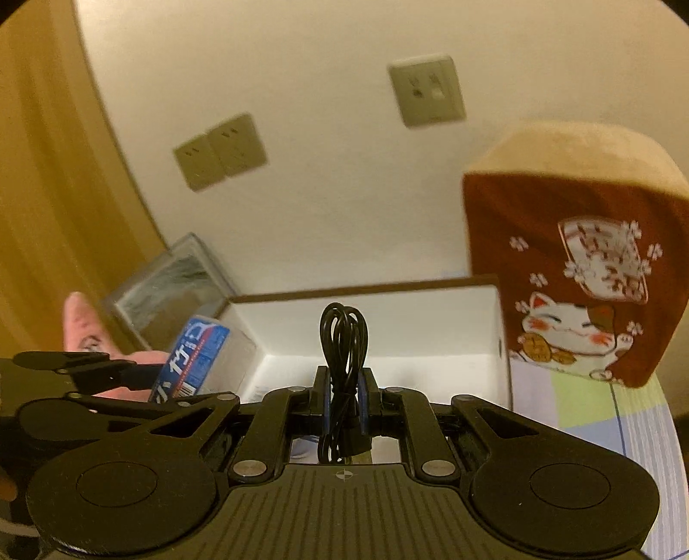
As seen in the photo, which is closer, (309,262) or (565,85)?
(565,85)

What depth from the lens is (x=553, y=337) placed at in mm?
285

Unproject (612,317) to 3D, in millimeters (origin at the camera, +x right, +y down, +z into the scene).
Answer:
(252, 18, 224)

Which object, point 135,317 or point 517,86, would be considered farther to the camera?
point 135,317

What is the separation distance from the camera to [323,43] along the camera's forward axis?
0.33 m

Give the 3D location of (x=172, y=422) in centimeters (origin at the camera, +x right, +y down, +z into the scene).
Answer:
(-4.5, 3.3, 7.2)

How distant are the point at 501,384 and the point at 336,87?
411mm

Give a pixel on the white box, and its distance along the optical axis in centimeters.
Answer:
[431, 319], 34.5 centimeters

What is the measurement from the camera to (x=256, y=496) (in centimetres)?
4.9

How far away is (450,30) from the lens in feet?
0.93

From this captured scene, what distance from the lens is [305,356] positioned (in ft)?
1.50

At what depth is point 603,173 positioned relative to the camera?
0.560 feet

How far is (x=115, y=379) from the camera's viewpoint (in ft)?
0.58

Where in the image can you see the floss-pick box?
[194,358]

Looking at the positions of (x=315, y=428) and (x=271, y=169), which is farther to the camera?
(x=271, y=169)

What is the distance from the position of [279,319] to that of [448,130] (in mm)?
338

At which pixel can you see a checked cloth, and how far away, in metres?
(603, 414), 0.239 metres

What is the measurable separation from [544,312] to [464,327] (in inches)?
3.66

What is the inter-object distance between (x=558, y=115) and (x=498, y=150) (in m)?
0.18

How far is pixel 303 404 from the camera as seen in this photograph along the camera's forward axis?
98 millimetres

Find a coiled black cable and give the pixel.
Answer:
(343,345)
